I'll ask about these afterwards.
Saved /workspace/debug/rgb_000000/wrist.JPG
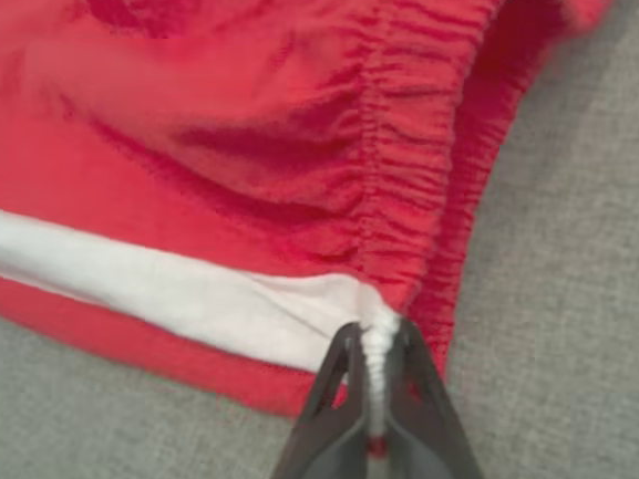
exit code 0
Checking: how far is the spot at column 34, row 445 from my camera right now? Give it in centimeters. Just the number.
13.3
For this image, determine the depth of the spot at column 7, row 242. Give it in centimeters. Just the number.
15.4
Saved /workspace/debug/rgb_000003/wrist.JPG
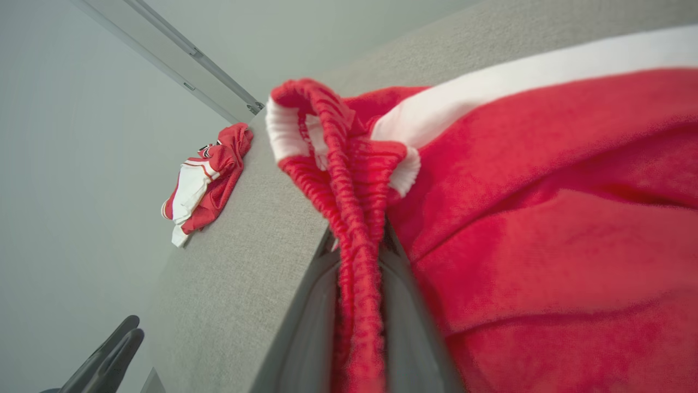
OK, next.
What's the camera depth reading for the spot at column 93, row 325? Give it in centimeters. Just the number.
77.7
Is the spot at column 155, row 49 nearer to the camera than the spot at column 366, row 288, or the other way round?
spot at column 366, row 288
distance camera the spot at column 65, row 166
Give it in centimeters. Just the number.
71.7
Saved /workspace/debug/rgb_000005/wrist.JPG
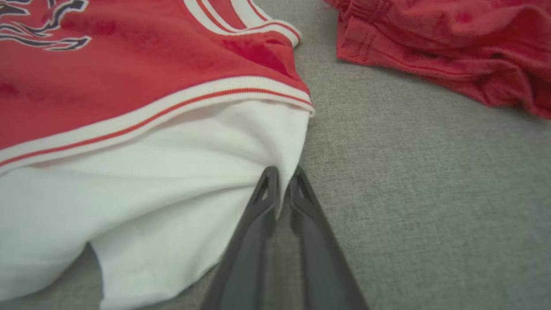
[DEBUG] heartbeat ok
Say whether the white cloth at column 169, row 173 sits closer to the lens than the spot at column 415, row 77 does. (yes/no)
yes
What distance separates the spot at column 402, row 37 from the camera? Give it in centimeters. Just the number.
12.5
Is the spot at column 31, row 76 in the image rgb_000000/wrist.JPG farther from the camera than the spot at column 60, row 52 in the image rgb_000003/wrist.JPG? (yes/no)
no
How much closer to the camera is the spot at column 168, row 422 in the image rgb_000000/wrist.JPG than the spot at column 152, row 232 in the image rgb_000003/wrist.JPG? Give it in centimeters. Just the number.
75.7
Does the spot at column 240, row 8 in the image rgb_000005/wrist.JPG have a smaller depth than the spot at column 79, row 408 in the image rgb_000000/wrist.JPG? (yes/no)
no
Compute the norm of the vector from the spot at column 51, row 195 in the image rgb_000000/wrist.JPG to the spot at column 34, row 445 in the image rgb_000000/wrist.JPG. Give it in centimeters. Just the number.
6.8
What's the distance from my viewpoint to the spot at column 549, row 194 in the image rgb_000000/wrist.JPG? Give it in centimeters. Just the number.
11.1
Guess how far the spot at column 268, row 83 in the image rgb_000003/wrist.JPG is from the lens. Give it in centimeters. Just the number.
97.0
